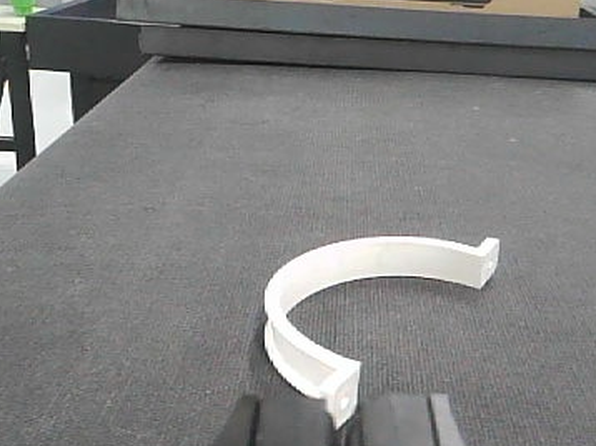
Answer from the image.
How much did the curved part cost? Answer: The photo can't tell that.
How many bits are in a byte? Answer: Eight bits.
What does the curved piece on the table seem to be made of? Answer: It seems to be made of plastic.
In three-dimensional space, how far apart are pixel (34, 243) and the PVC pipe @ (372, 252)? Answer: I'd say 0.220 m.
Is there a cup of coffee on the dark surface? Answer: No, there isn't.
